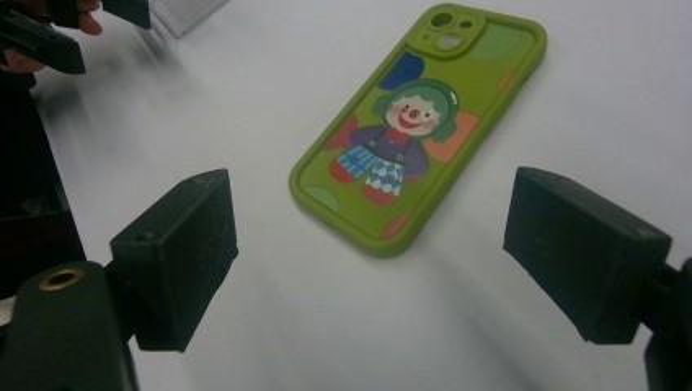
Looking at this photo, what's the depth of pixel 270,240? (Unit: metres) Leave out the unit.
0.194
From where this photo was taken, how far away is pixel 181,158? (Unit: metres) Leave out the unit.
0.245
Not the pixel distance, the real one: how far is pixel 126,95 from the phone case located at 418,126? (Unit: metres) Leave out the unit.
0.261
Tell me the distance from the camera to the phone case located at 418,126. (Unit: metres) Leave out the unit.
0.184
